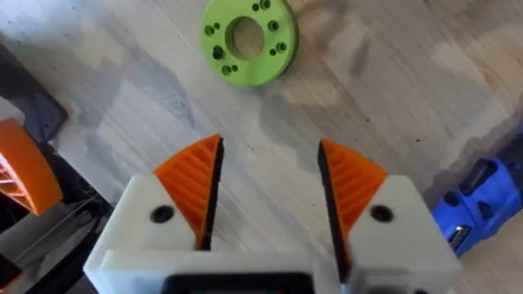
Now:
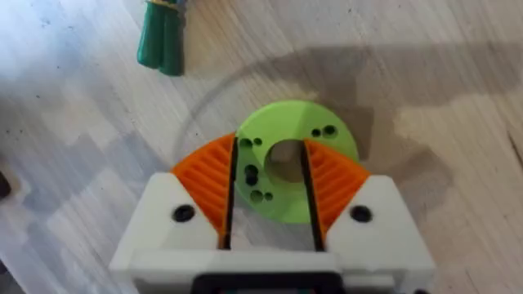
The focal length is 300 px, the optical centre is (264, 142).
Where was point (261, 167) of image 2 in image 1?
[223, 46]
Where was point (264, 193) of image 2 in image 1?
[231, 67]
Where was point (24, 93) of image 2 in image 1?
[57, 35]
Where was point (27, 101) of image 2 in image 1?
[60, 41]
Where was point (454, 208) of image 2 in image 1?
[379, 49]
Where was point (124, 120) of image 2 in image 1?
[127, 38]
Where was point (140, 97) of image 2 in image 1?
[134, 17]
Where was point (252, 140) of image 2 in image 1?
[213, 25]
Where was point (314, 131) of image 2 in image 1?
[256, 8]
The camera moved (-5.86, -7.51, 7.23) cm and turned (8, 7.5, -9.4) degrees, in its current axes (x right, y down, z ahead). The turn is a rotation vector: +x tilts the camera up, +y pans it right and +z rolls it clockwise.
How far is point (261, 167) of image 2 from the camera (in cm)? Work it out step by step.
Same point in image 1: (223, 46)
Lens distortion: small
Corrected for the turn = (223, 46) rotated by (-8, -7.5, 9.4) degrees = (197, 80)
Shift in y = 80 - 167 = -87 px
Pixels from centre = 80 - 142 = -62 px
Depth = (focal length * move down - pixels from centre * move ahead) / shift = (300 * (-7.51) - (-62) * 7.23) / (-87) = (-2253 - (-448.26)) / (-87) = -1804.74 / (-87) = 20.7 cm
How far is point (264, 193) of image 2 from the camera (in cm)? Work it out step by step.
Same point in image 1: (231, 67)
Lens distortion: small
Corrected for the turn = (231, 67) rotated by (-8, -7.5, 9.4) degrees = (201, 102)
Shift in y = 102 - 193 = -91 px
Pixels from centre = 102 - 142 = -40 px
Depth = (focal length * move down - pixels from centre * move ahead) / shift = (300 * (-7.51) - (-40) * 7.23) / (-91) = (-2253 - (-289.2)) / (-91) = -1963.8 / (-91) = 21.6 cm
